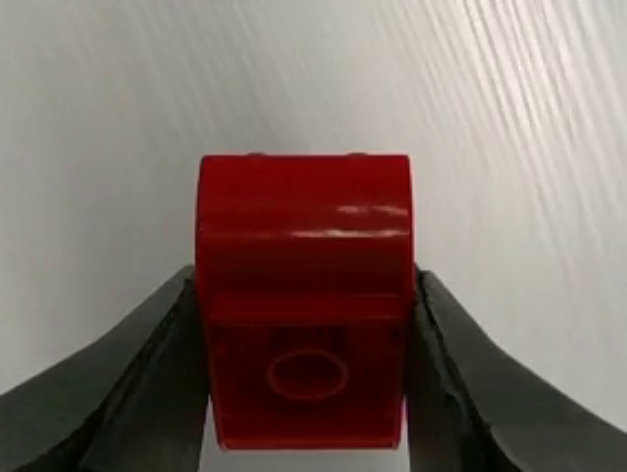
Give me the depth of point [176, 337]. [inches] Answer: 4.5 inches
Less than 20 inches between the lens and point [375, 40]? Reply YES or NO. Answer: YES
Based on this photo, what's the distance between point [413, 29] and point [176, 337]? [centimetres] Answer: 16.0 centimetres
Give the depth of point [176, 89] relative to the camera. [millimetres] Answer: 258 millimetres
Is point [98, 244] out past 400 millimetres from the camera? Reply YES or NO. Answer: NO
